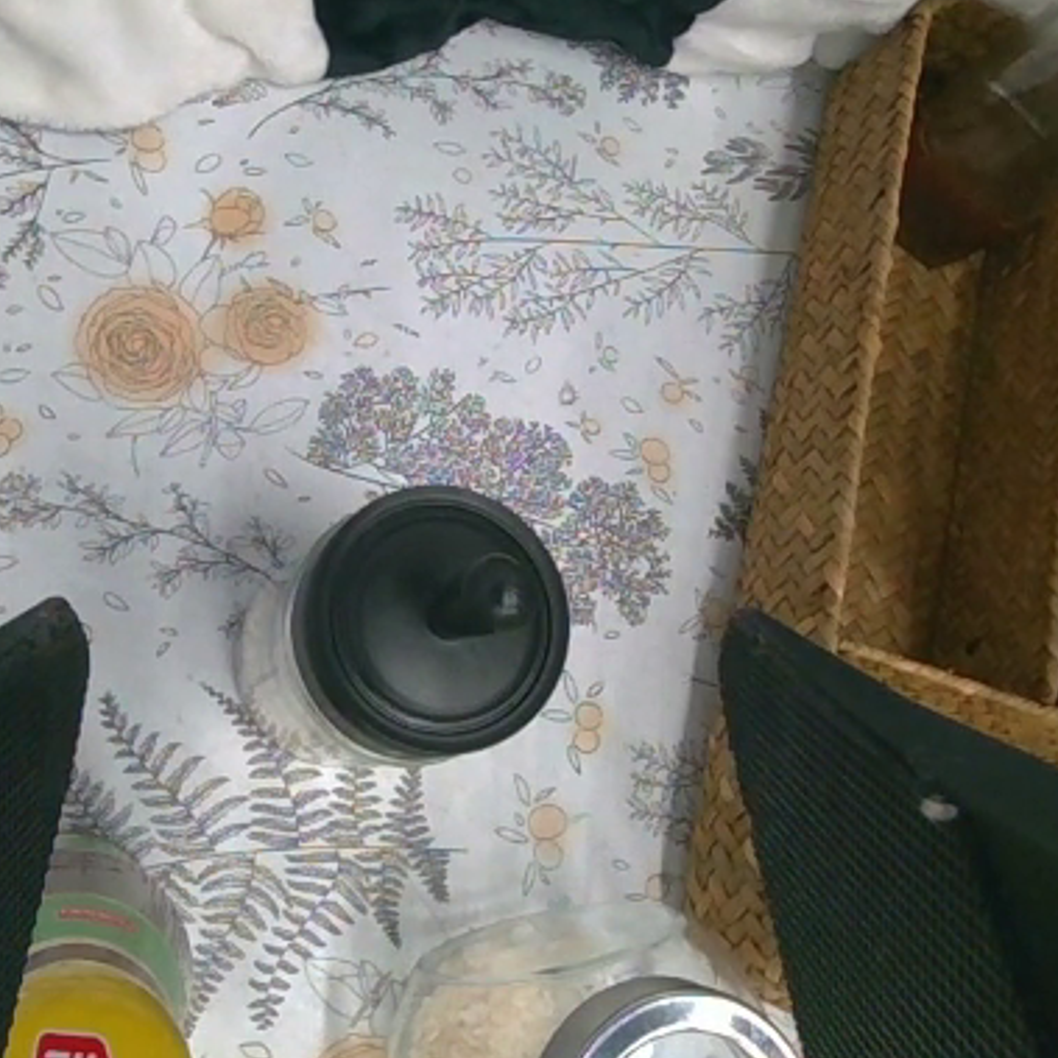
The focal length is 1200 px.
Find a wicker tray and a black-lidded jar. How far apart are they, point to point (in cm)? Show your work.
Wicker tray: pixel (908, 531), depth ~ 44.4 cm
Black-lidded jar: pixel (406, 637), depth ~ 26.4 cm
Difference in the image plane ~ 18.4 cm
Depth difference = 44.4 - 26.4 = 18.0 cm
Distance = sqrt(difference in the image plane**2 + depth difference**2) = sqrt(18.4**2 + 18.0**2) = 25.7 cm
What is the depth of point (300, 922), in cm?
35.1
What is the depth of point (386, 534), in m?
0.271
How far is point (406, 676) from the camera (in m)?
0.264
